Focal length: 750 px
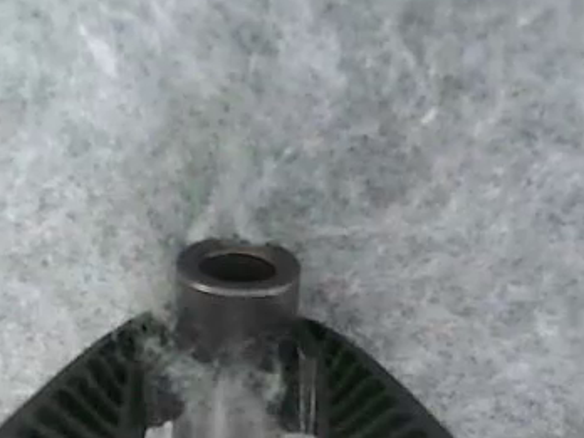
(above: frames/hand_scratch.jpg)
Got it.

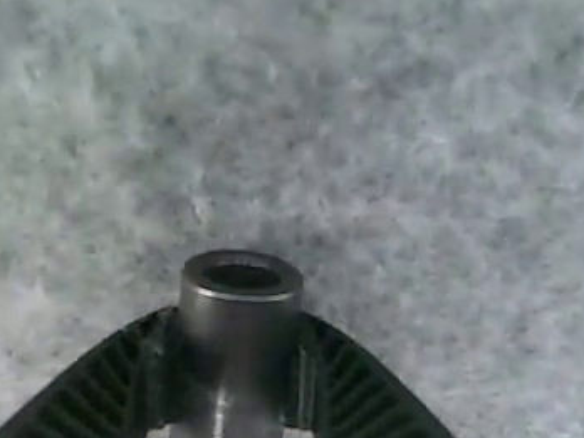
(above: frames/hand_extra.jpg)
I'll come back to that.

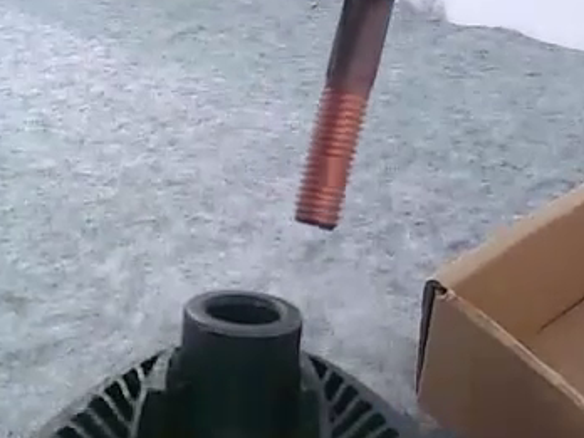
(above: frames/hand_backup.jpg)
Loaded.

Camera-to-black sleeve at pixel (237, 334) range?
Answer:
Maybe 0.108 m.
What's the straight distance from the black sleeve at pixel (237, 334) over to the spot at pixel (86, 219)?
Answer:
approx 0.199 m
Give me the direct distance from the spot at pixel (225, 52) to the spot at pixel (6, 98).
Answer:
I get 0.126 m.
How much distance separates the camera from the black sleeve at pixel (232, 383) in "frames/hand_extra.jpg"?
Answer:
The black sleeve at pixel (232, 383) in "frames/hand_extra.jpg" sits about 0.109 m away.
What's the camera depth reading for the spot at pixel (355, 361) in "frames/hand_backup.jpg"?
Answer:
Close to 0.223 m.
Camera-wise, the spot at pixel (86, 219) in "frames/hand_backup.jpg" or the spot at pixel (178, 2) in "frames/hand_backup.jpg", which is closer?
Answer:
The spot at pixel (86, 219) in "frames/hand_backup.jpg" is closest.
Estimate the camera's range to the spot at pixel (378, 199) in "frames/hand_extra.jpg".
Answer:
0.116 m, roughly.
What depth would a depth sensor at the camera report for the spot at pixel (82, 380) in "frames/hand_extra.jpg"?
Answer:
It's roughly 0.103 m from the lens.
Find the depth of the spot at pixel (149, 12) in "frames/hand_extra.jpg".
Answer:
Its depth is about 0.106 m.
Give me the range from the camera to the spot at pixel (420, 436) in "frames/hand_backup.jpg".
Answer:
0.098 m or so.
